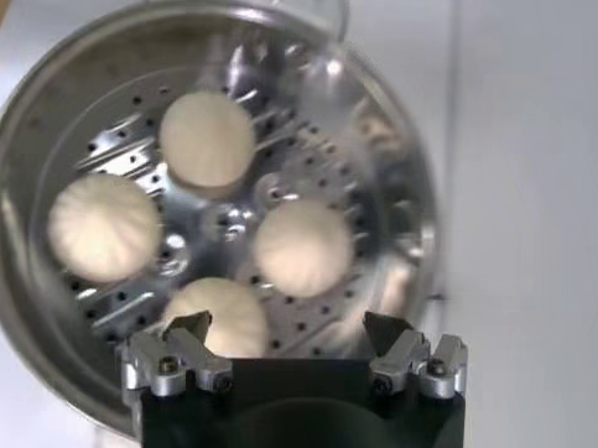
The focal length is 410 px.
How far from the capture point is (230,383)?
5.76 inches

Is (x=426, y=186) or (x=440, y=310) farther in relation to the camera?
(x=440, y=310)

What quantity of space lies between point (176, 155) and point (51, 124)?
0.091 metres

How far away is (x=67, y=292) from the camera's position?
0.281 metres

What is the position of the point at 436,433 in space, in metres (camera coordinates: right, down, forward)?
(0.043, 0.066, 0.131)

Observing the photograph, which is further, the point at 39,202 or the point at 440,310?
the point at 440,310

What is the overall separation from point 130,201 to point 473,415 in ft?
1.512

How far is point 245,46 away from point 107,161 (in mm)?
146

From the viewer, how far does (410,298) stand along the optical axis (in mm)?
282

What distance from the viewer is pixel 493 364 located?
51.8cm

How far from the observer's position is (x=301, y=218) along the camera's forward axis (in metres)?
0.301

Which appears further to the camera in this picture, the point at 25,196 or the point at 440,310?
the point at 440,310

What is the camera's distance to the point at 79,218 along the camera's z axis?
0.255 m

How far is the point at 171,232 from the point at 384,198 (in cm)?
17.5

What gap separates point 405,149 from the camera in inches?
12.00

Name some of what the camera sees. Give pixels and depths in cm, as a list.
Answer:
- steamer (17, 181): 25.3 cm
- baozi (302, 245): 29.2 cm

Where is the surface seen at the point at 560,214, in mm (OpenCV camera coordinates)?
(371, -13, 602)

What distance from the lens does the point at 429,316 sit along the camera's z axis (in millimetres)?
512
